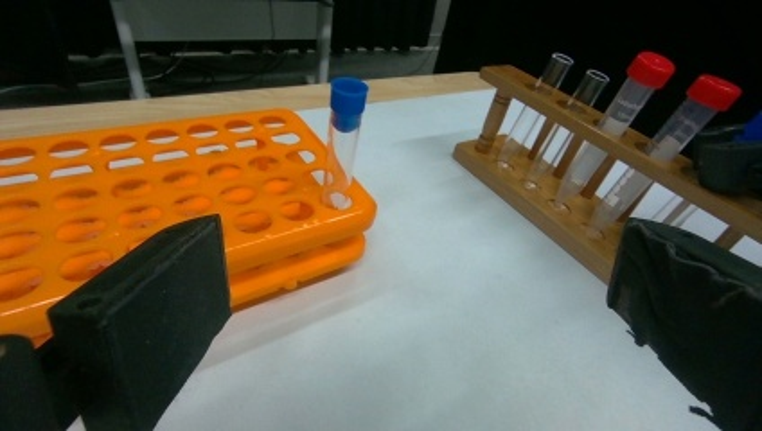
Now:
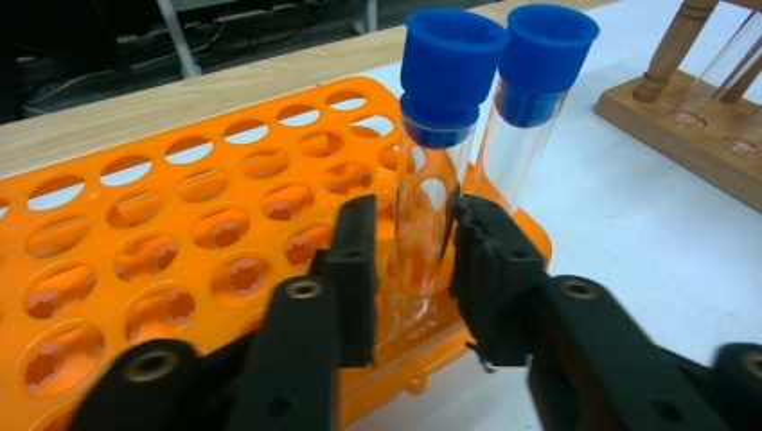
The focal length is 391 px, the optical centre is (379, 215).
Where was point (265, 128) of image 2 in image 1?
[214, 131]
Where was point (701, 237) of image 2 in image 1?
[495, 235]
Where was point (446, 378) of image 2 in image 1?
[313, 293]
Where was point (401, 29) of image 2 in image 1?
[329, 86]
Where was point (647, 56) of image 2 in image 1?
hidden
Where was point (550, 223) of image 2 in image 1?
[402, 218]
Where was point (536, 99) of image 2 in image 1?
[347, 119]
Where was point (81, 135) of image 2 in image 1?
[56, 128]
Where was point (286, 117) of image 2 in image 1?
[230, 127]
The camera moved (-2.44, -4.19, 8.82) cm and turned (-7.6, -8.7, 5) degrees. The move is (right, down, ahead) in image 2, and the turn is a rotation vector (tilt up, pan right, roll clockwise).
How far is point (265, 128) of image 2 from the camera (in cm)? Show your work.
Same point in image 1: (214, 131)
Lens distortion: small
With the camera's turn undone = (214, 131) rotated by (7.6, 8.7, -5) degrees = (267, 93)
Parallax in y = 93 - 128 = -35 px
Pixels from centre = 93 - 215 = -122 px
Depth = (focal length * move down - pixels from centre * move ahead) / parallax = (391 * (-4.19) - (-122) * 8.82) / (-35) = (-1638.29 - (-1076.04)) / (-35) = -562.25 / (-35) = 16.1 cm
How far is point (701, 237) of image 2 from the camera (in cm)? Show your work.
Same point in image 1: (495, 235)
Lens distortion: small
With the camera's turn undone = (495, 235) rotated by (7.6, 8.7, -5) degrees = (563, 169)
Parallax in x = 563 - 701 = -138 px
Pixels from centre = 563 - 379 = 184 px
Depth = (focal length * move right - pixels from centre * move ahead) / parallax = (391 * (-2.44) - 184 * 8.82) / (-138) = (-954.04 - 1622.88) / (-138) = -2576.92 / (-138) = 18.7 cm
